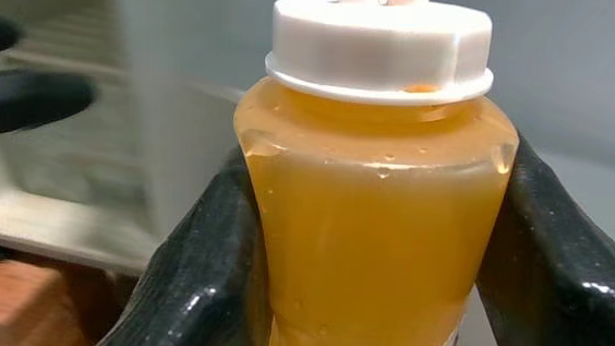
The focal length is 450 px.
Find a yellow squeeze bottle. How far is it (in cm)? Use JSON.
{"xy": [380, 151], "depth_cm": 6.0}
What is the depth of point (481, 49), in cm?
7.5
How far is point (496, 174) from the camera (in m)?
0.06
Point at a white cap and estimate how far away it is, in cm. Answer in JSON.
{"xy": [404, 49], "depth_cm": 5.9}
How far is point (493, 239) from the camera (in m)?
0.07
